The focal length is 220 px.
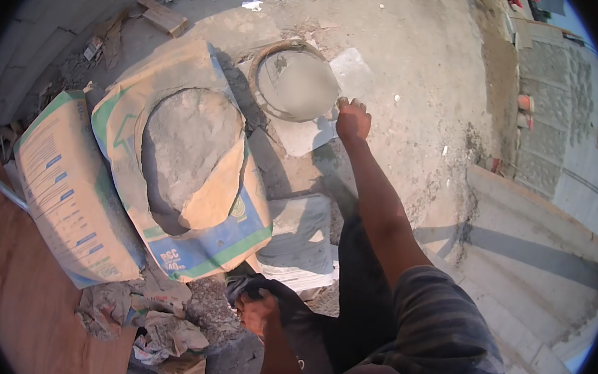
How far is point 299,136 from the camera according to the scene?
0.792 m

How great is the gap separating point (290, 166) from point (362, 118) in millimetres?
459

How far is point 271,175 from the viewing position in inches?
34.70

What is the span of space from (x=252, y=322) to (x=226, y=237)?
25.2cm

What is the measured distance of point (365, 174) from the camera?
431 mm

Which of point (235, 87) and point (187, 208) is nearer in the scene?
point (187, 208)

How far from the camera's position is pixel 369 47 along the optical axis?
0.816 meters

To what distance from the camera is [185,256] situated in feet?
1.688

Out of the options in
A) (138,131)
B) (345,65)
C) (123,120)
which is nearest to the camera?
(123,120)

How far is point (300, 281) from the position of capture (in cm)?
94.1

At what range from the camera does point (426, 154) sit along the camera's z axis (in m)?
1.258

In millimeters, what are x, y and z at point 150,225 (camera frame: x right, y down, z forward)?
(-396, 101, 473)

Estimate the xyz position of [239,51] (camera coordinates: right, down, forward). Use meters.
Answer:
(-0.200, -0.467, 0.621)

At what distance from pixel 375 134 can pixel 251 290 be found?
35.85 inches

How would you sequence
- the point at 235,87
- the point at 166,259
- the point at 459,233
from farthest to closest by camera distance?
the point at 459,233 > the point at 235,87 > the point at 166,259

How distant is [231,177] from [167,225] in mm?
251

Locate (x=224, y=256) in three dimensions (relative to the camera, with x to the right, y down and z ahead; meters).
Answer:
(-0.217, 0.203, 0.588)

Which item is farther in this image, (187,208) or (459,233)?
(459,233)

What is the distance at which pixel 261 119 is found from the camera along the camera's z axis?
76.1 centimetres

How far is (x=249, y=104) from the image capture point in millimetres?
702

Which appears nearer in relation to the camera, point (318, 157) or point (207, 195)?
point (207, 195)

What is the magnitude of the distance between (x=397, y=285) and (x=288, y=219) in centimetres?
59.9

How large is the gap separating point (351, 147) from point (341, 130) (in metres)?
0.058
